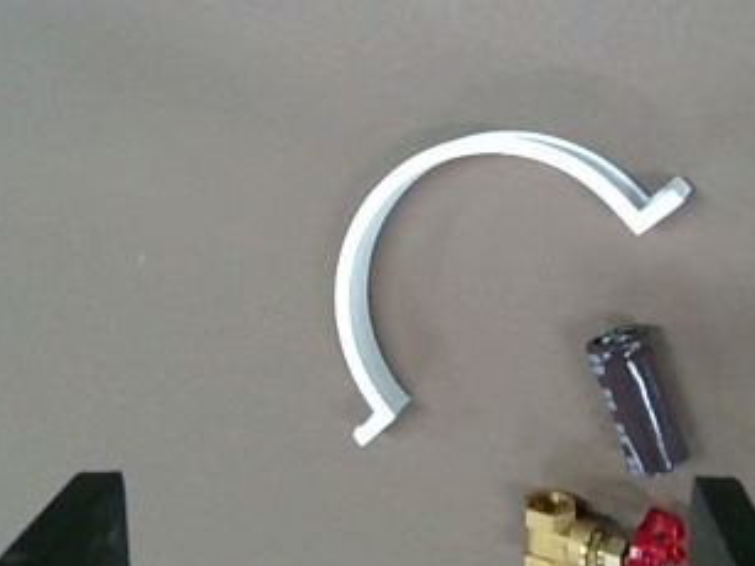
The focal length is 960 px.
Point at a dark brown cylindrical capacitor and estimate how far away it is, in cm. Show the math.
Pixel: (652, 441)
Edge pixels: (614, 330), (661, 473)
Size in the image = sqrt((661 - 614)^2 + (473 - 330)^2) = 151 px
Real size ≈ 6.5 cm
Distance = focal length * real size / size in the image = 960 * 6.5 / 151 = 41.3 cm
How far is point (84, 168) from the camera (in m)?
0.516
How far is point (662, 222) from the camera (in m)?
0.429
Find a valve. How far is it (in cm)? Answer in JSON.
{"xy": [571, 540], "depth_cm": 43.8}
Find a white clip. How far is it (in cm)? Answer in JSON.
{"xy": [643, 207], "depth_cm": 40.7}
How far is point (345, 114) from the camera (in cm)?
46.7
